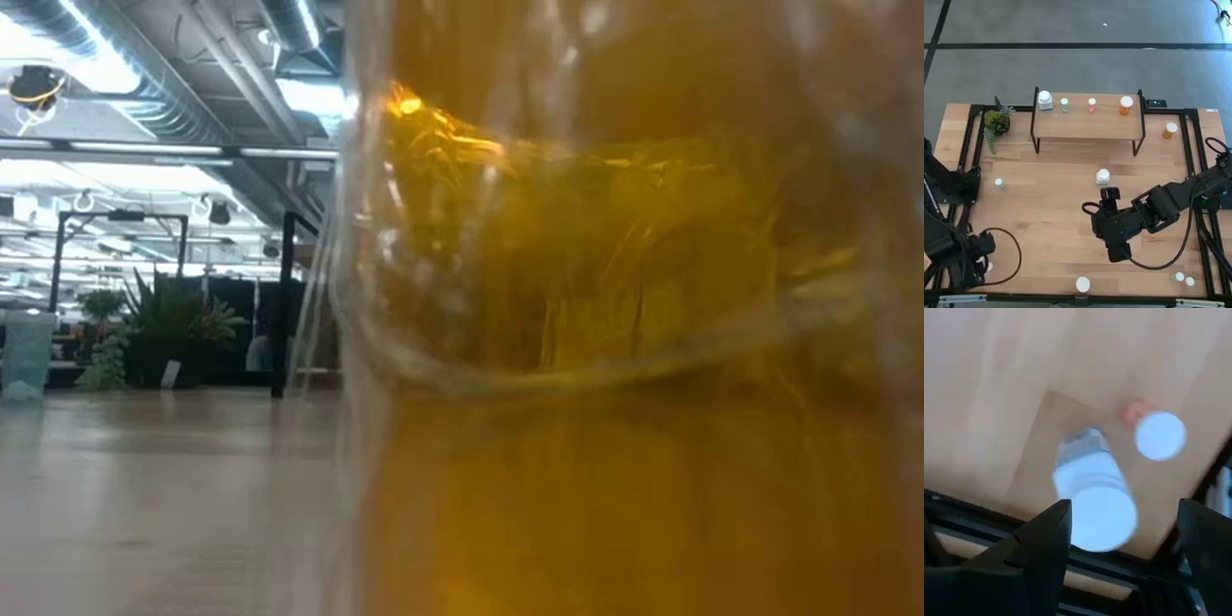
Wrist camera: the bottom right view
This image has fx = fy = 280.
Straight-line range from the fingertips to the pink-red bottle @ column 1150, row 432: 54 millimeters.
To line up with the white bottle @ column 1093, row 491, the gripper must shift left.
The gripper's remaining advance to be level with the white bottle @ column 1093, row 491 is 23 millimeters.
